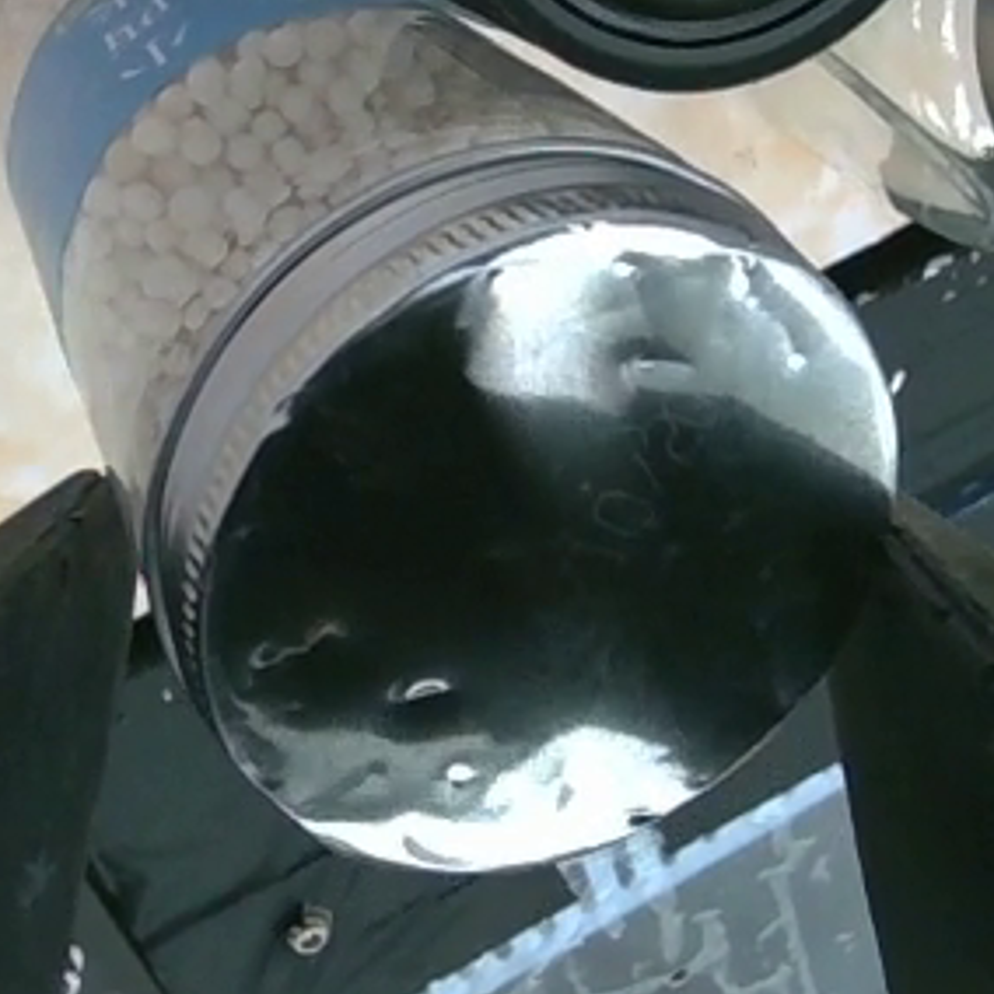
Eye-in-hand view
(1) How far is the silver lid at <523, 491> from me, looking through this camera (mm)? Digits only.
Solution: 112
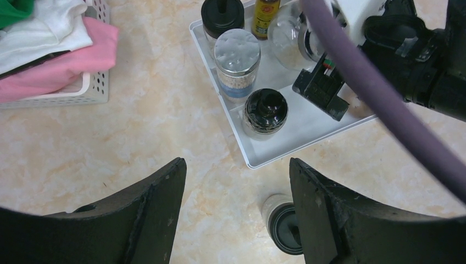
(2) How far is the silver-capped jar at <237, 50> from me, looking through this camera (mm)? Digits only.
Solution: 285
